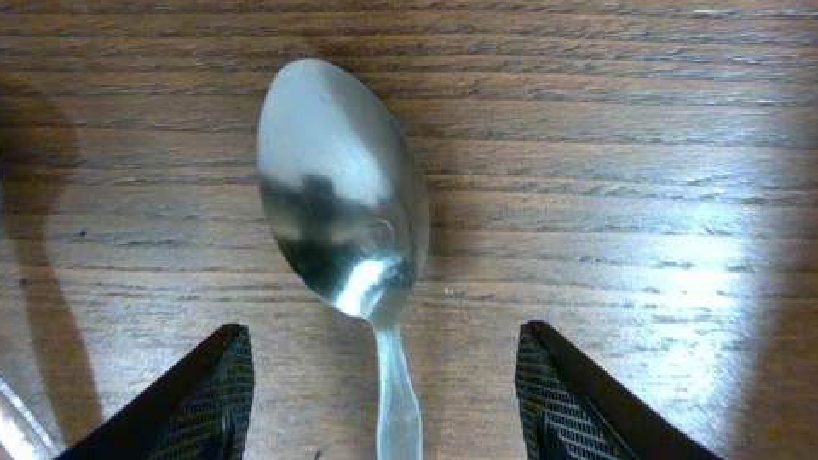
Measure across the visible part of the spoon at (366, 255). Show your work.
Actual span ≈ 2.3 cm
Opposite edges: (305, 282), (429, 229)
Span in the image = sqrt((429 - 305)^2 + (282 - 229)^2) = 135 px
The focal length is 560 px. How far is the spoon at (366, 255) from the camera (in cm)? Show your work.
Distance = focal length * actual span / span in the image = 560 * 2.3 / 135 = 9.5 cm
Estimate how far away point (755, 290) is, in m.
0.107
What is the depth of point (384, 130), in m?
0.092
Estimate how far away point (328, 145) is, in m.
0.090
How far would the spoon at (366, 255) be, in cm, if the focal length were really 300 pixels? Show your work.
Distance = focal length * actual span / span in the image = 300 * 2.3 / 135 = 5.1 cm
